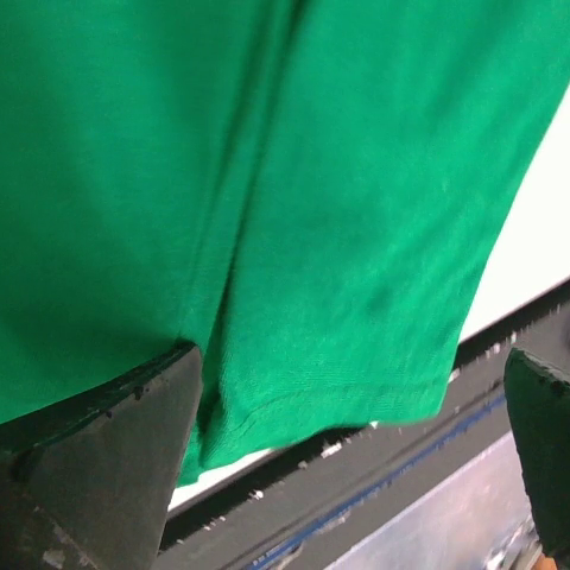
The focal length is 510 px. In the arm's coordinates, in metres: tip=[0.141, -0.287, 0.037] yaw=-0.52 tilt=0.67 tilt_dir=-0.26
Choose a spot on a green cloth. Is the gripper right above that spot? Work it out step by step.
Green cloth: at (216, 172)
Going straight down, the gripper lands at: (296, 300)
Gap right in the picture: about -0.019 m
Gap up in the picture: about 0.050 m
Picture right, in the arm's axes = (cos(yaw), sin(yaw)) = (cos(-0.52), sin(-0.52)) = (0.868, -0.497)
Picture up, in the arm's axes = (-sin(yaw), cos(yaw)) = (0.497, 0.868)
Move = gap right * picture right + gap up * picture up = -0.019 * (0.868, -0.497) + 0.050 * (0.497, 0.868) = (0.008, 0.053) m
New position = tip + move = (0.141, -0.287) + (0.008, 0.053) = (0.149, -0.234) m
Distance to move = sqrt(0.008^2 + 0.053^2) = 0.054 m
Lined up (within 0.02 m)? 0.054 >= 0.02, so no
